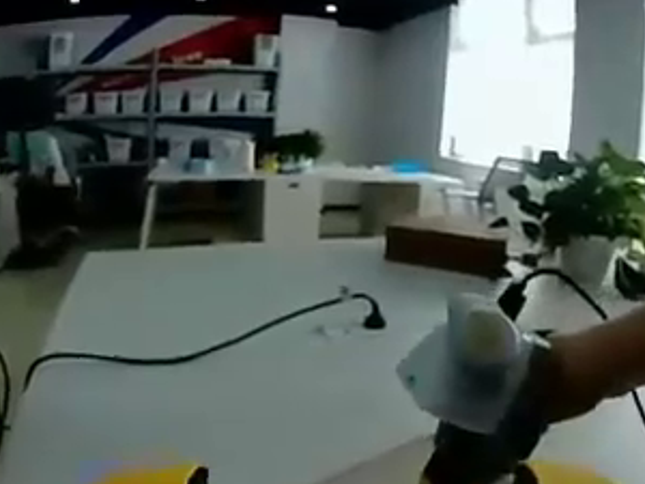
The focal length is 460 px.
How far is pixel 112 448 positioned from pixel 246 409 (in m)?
0.16

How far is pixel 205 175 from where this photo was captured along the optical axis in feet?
10.47

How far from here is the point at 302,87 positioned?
19.133ft

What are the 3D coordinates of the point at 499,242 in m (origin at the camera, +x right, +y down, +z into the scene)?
(0.416, -0.002, 1.014)

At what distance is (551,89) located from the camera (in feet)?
10.54

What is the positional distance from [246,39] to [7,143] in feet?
11.28

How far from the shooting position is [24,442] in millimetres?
386

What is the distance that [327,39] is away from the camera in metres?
5.83

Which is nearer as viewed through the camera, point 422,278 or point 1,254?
point 422,278

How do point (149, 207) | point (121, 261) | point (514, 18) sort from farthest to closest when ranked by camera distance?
point (514, 18) → point (149, 207) → point (121, 261)

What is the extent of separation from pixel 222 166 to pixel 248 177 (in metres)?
0.29

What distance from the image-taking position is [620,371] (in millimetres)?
224

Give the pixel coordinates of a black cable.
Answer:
(188, 358)

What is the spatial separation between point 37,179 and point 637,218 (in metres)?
4.65

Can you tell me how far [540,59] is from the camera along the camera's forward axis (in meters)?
3.29

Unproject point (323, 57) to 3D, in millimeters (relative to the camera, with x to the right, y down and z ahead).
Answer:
(-32, -2515, 5852)

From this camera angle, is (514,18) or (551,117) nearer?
(551,117)

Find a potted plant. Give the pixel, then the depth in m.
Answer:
[594,207], 0.944 m

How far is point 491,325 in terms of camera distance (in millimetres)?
229
